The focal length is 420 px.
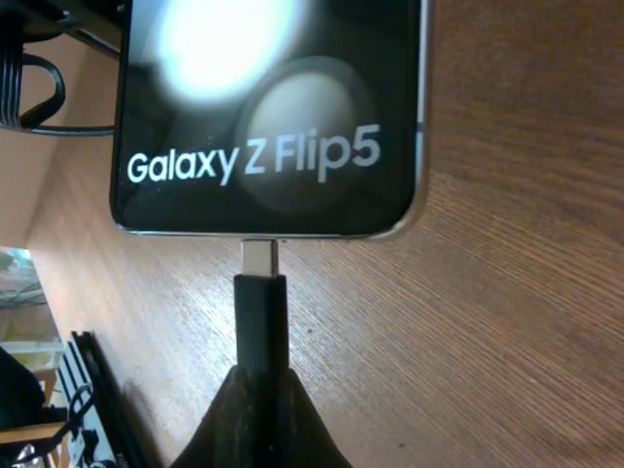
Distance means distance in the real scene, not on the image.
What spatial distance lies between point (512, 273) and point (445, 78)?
0.361 ft

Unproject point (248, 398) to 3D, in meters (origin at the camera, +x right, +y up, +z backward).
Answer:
(-0.012, -0.030, -0.076)

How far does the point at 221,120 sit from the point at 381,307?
0.579 feet

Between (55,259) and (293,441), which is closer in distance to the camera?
(293,441)

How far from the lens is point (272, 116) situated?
77 mm

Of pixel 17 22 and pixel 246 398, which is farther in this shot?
pixel 17 22

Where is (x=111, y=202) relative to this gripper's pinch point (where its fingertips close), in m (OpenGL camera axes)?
(-0.038, 0.042, -0.001)

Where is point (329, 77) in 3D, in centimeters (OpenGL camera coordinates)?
(0.3, 2.7, -7.3)

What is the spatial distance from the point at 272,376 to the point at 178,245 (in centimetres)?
31.5

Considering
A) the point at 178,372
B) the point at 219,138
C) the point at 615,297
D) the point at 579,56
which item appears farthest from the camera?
the point at 178,372

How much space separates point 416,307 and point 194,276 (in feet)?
0.665

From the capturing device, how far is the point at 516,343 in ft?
0.633

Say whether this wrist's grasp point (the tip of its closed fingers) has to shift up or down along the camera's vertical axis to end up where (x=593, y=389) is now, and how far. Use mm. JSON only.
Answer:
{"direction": "down", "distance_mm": 26}

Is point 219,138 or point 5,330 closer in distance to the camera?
point 219,138

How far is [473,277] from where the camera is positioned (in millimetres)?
209

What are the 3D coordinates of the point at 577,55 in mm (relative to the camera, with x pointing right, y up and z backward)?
(116, 79, -197)

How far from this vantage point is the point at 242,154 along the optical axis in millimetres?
80

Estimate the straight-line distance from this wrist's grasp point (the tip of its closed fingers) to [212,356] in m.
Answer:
0.246

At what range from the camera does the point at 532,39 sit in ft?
0.691

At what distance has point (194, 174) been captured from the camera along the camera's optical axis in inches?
3.33

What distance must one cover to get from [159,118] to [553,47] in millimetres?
193

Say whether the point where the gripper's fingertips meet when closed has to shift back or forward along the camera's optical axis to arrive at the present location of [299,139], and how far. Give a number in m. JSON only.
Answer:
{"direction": "back", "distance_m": 0.020}

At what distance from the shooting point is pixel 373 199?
68 millimetres

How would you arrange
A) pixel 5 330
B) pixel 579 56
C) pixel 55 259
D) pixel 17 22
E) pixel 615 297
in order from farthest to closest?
1. pixel 5 330
2. pixel 55 259
3. pixel 579 56
4. pixel 615 297
5. pixel 17 22

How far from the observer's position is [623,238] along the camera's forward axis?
6.93 inches

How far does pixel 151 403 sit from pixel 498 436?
11.53 inches

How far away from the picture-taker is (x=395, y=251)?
238 mm
